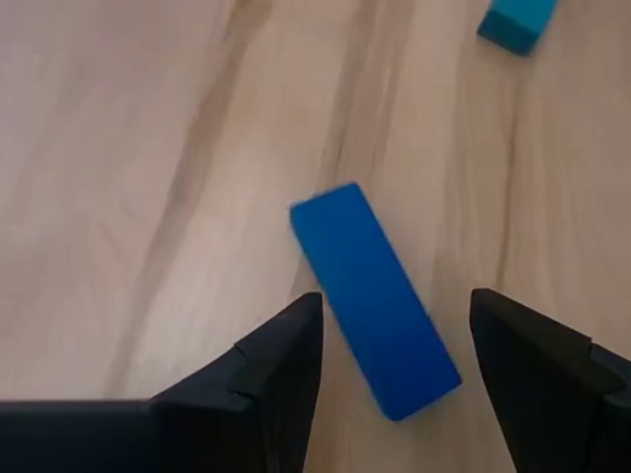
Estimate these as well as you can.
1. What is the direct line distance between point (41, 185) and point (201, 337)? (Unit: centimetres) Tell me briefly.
approx 7.1 centimetres
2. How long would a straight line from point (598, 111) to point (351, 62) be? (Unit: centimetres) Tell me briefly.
~10.7 centimetres
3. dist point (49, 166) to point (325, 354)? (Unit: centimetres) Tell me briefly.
About 10.8 centimetres, straight-line.
